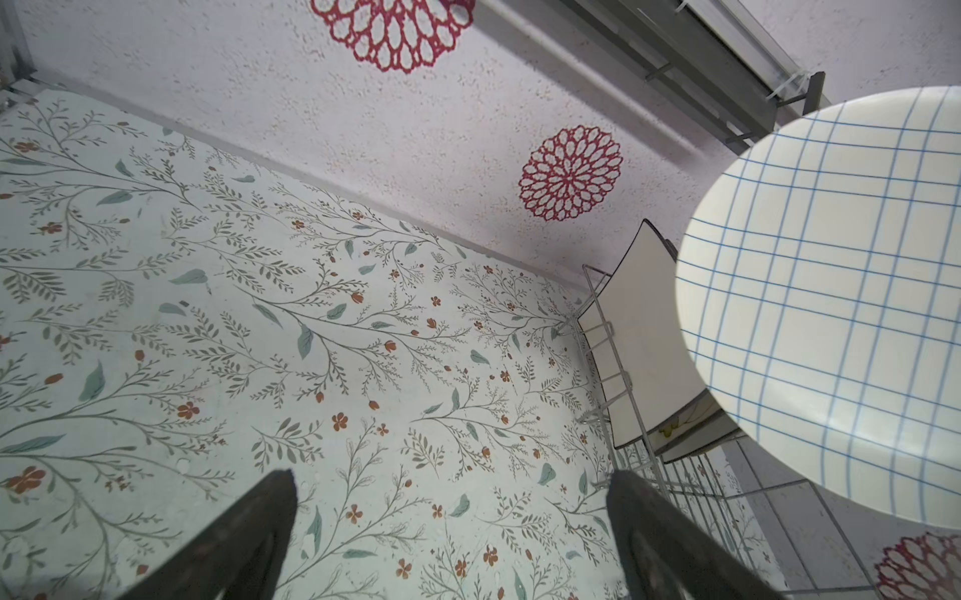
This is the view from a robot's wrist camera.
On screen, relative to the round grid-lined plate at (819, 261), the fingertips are lower.
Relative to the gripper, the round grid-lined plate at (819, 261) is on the right.
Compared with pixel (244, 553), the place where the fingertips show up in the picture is higher.
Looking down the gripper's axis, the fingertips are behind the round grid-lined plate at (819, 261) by 5.9 in.
